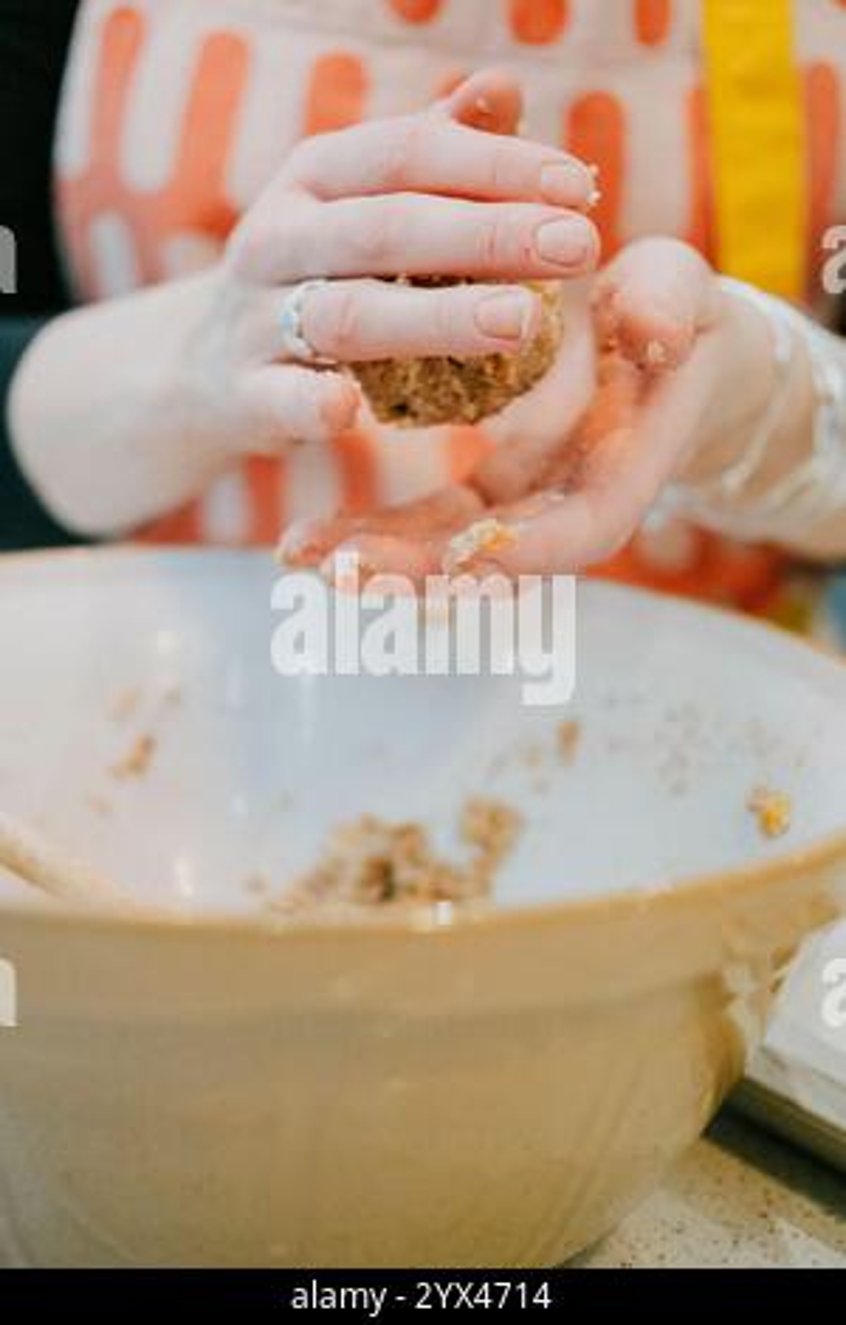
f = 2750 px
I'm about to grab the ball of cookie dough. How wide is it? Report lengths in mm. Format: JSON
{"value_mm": 46}

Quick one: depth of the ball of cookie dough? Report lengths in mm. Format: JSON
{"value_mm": 617}

